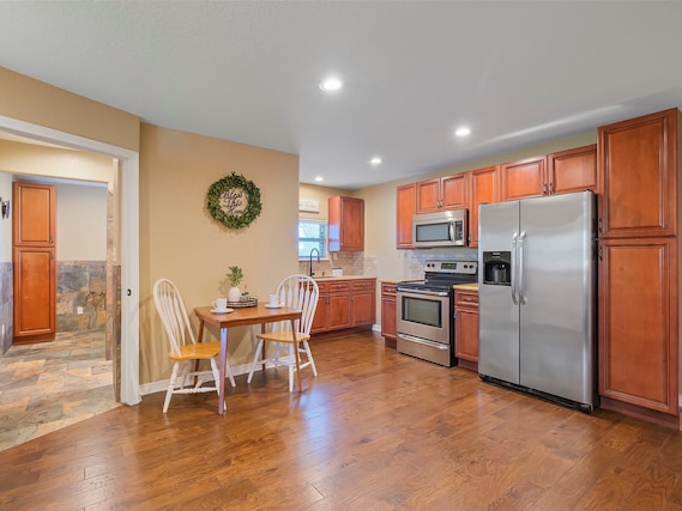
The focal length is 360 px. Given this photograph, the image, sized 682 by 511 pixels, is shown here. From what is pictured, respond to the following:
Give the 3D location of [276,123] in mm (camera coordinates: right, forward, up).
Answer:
(-602, 3258, 1217)

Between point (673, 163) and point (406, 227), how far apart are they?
286 cm

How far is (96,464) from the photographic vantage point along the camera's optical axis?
209 centimetres

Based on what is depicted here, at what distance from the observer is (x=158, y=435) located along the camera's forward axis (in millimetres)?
2464

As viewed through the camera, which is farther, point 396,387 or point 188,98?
point 396,387

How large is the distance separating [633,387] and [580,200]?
60.4 inches

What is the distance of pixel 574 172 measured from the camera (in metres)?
3.42

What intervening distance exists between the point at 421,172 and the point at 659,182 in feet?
9.22

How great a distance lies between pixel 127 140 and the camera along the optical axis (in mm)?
2911

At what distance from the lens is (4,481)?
190 cm

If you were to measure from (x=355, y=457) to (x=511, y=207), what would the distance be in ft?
8.58

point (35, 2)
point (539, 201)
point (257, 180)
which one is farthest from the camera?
point (257, 180)

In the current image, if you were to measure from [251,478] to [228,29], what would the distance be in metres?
2.49

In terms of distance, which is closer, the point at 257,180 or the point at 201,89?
the point at 201,89

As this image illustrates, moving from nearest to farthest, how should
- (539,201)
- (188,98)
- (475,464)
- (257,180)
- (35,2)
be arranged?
1. (35,2)
2. (475,464)
3. (188,98)
4. (539,201)
5. (257,180)

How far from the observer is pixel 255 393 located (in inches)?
128

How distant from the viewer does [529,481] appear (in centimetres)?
204

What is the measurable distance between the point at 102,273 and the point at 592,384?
264 inches

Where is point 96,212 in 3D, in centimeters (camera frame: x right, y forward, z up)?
(-408, 576, 72)

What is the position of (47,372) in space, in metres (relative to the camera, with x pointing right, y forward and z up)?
(-3.15, 3.68, -1.26)

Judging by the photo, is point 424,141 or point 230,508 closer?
point 230,508

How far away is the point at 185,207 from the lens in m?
3.43

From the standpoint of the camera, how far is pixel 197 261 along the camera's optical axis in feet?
11.5
